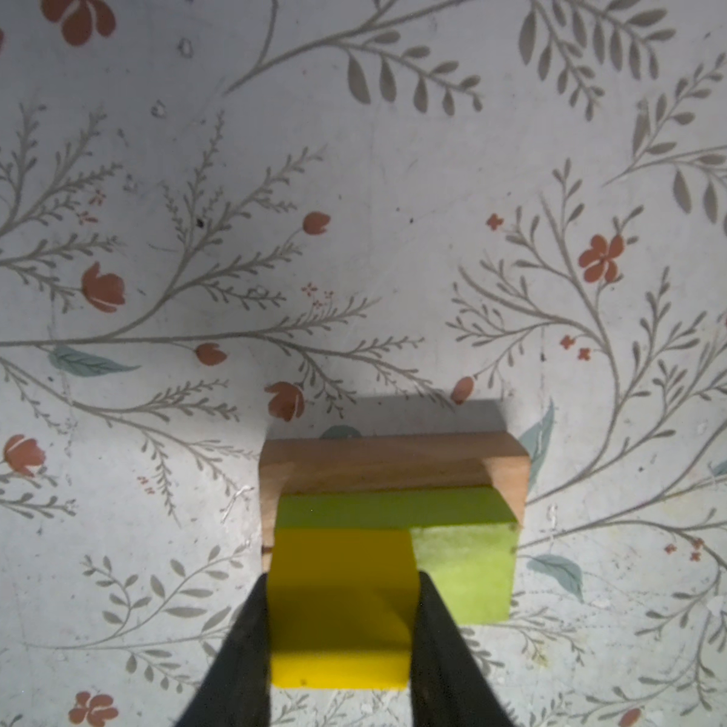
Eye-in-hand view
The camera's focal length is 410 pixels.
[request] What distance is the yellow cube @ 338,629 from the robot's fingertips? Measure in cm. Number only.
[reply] 1.1
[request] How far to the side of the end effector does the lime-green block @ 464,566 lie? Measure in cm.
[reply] right: 3.2
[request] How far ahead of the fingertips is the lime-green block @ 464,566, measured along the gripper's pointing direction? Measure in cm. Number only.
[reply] 0.8
